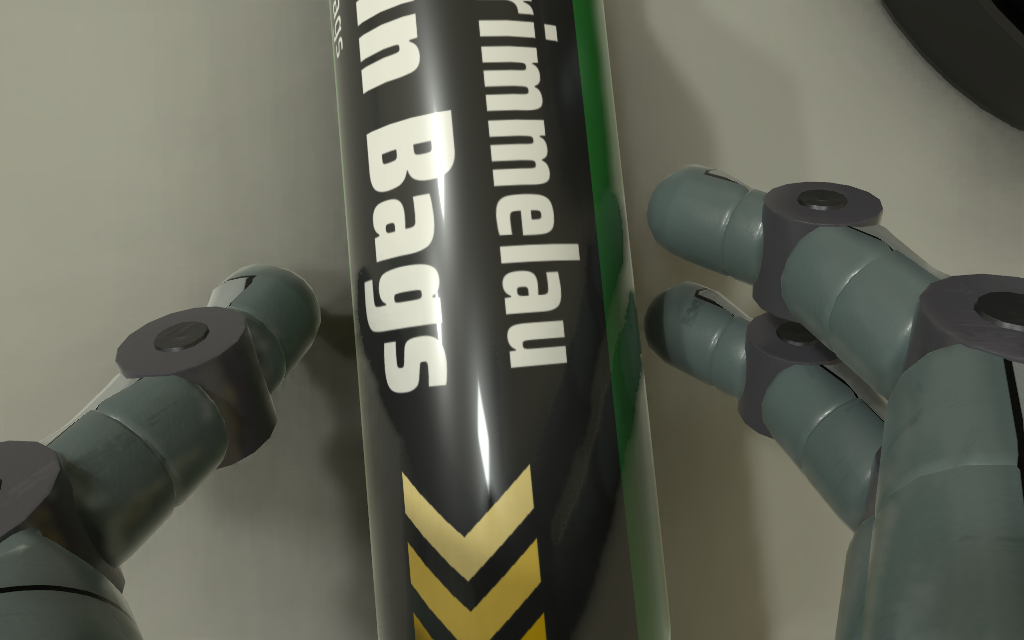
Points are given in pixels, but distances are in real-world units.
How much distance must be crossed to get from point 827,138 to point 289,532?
163 mm

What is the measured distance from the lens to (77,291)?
0.435 ft

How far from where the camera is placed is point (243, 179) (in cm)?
14.3

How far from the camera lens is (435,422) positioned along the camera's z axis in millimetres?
101

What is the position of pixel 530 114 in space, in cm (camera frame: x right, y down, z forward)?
(0.3, -3.1, 10.5)

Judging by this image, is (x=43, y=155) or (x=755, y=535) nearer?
(x=43, y=155)

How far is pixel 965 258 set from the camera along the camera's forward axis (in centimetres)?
19.4

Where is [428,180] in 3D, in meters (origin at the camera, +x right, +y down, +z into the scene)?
(-0.012, -0.021, 0.104)

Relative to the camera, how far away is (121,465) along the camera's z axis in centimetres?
8.5

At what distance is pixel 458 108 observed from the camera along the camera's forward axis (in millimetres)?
103

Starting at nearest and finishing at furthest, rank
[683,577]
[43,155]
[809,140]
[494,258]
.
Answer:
[494,258] → [43,155] → [683,577] → [809,140]

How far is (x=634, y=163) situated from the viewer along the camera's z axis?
16.8 cm

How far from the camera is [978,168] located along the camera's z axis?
7.82 inches

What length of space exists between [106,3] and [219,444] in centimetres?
9.8

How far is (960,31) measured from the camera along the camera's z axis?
183mm

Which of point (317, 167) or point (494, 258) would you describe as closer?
point (494, 258)

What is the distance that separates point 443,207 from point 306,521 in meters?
0.075

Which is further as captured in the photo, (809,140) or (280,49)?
(809,140)

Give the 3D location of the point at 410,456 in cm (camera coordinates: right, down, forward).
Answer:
(-1.5, 2.0, 10.4)

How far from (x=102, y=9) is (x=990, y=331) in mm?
159

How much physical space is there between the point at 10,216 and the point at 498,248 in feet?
0.317

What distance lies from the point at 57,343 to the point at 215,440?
0.057 m

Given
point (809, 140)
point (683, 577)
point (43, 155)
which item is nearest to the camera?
point (43, 155)
